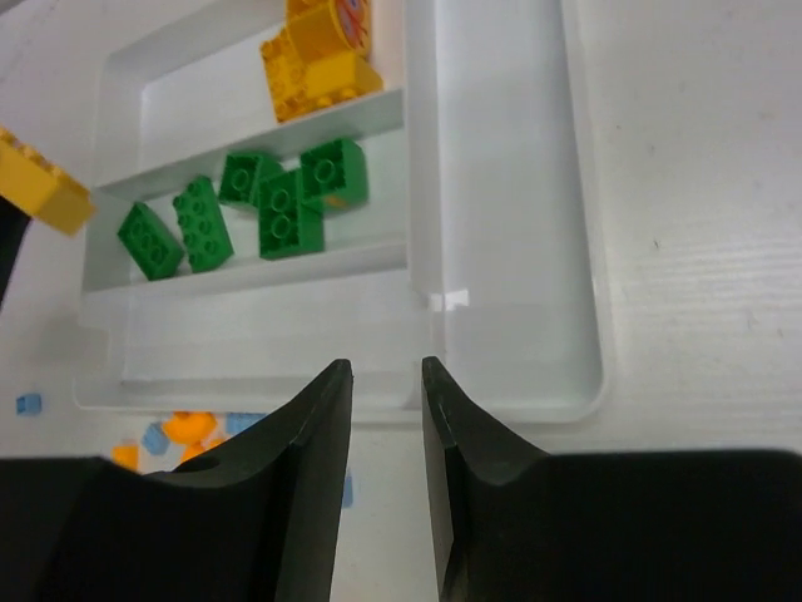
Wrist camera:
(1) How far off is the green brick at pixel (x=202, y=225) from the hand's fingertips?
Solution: About 23.3 centimetres
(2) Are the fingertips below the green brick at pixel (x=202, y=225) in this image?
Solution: Yes
